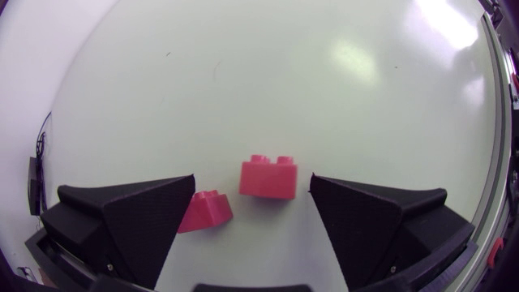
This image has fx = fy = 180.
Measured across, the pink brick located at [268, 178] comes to 2.1 cm.
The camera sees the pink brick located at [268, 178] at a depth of 9.8 cm.
